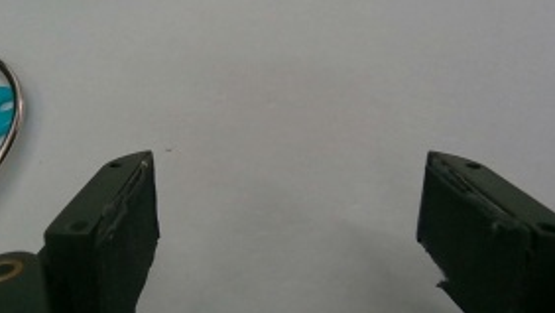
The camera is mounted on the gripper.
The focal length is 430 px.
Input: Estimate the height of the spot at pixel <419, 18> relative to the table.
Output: about 0.0 cm
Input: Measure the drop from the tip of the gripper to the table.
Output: about 2.0 cm
